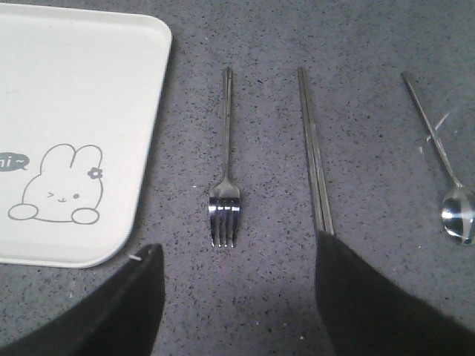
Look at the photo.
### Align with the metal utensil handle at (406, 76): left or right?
right

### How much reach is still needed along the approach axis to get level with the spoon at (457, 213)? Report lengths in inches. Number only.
6.5

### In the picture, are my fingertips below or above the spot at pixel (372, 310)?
Above

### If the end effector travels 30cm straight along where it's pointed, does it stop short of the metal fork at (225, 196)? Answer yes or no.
No

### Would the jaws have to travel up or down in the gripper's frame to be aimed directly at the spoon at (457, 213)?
down

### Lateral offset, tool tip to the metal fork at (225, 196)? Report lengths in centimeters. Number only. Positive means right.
-1.2

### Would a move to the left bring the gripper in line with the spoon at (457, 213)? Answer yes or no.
No

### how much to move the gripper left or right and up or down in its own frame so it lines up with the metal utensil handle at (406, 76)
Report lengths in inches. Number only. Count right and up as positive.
6.7, 1.1

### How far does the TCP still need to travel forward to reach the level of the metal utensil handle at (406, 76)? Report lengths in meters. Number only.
0.289

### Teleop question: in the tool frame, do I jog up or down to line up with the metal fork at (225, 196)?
down

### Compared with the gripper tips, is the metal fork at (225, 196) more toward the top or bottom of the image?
Top

